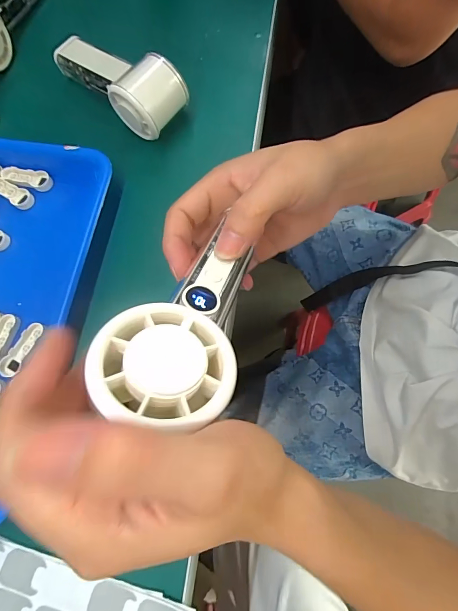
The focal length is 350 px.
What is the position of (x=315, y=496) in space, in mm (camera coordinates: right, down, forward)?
(40, 85, 155)

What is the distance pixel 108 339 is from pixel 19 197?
11.94 inches

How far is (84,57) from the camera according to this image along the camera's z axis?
37.6 centimetres

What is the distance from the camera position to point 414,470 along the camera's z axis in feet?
1.368

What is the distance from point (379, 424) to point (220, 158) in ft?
1.230

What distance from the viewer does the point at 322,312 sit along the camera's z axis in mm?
593

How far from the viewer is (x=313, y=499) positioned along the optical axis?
154mm

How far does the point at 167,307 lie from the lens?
6.28 inches

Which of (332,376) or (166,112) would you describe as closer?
(166,112)

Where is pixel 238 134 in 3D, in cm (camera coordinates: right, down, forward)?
(1.4, -19.5, 39.7)

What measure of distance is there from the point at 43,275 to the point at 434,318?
0.417 m

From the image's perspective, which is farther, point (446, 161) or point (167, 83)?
point (167, 83)

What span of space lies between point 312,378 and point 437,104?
0.345m

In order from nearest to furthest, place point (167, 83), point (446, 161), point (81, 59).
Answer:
point (446, 161) → point (167, 83) → point (81, 59)

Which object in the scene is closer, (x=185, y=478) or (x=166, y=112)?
(x=185, y=478)

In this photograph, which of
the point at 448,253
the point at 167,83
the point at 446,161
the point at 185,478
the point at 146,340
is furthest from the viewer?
the point at 448,253

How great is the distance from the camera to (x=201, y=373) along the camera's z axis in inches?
5.63

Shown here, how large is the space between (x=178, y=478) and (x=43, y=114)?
1.474 feet

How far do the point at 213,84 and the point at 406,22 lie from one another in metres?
0.211

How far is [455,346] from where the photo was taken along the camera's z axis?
366 millimetres

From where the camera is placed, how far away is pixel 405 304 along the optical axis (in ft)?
1.370

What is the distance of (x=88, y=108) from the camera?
393 millimetres

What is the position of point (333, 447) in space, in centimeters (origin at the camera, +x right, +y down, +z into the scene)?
(13.7, 18.3, 44.4)
